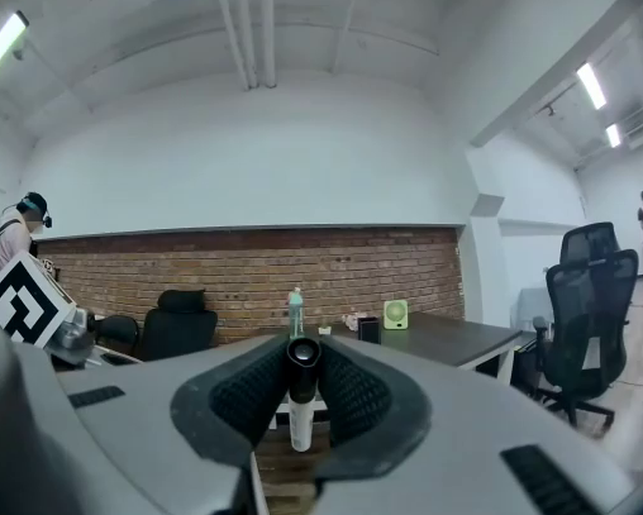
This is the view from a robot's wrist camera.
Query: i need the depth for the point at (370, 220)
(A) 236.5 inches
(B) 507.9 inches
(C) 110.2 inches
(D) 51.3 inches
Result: (D) 51.3 inches
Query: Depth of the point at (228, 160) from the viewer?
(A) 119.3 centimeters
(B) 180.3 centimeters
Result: (A) 119.3 centimeters
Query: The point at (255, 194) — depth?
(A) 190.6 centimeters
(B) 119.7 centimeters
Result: (B) 119.7 centimeters
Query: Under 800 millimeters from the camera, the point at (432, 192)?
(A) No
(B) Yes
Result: (A) No
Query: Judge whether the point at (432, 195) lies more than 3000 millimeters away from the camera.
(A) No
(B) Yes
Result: (A) No
